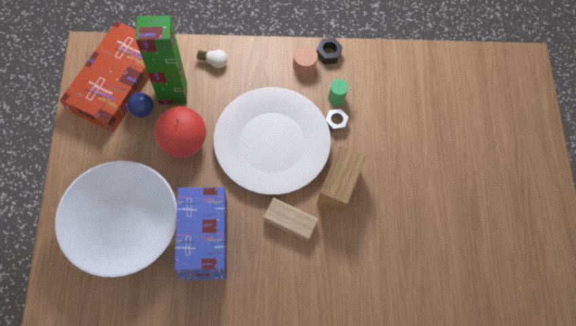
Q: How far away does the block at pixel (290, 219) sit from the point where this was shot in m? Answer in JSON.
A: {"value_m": 0.830}
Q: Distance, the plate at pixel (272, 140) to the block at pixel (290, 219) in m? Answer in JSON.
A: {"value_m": 0.137}
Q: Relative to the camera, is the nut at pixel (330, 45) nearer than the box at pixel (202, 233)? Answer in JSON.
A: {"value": false}
